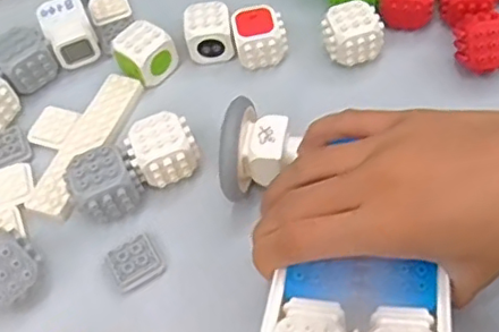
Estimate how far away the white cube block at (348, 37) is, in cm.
43.9
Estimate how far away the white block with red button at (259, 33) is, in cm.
44.4
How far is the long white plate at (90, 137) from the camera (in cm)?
40.5
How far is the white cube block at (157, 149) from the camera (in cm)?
38.8
